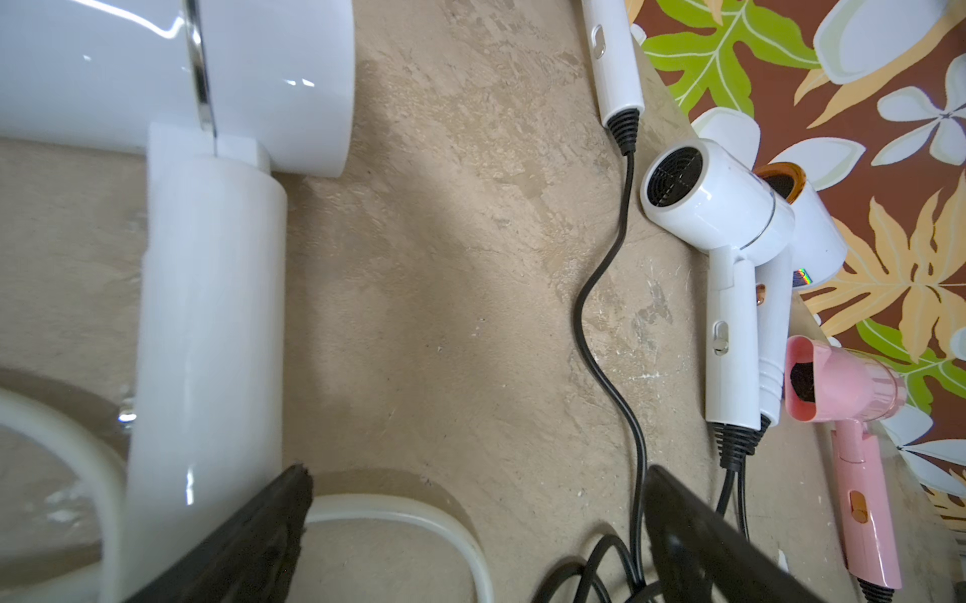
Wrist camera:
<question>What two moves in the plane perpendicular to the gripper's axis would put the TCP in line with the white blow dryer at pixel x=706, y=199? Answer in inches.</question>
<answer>right: 6.5 in, up: 1.4 in</answer>
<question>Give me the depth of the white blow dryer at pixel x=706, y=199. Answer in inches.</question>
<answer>9.6 in</answer>
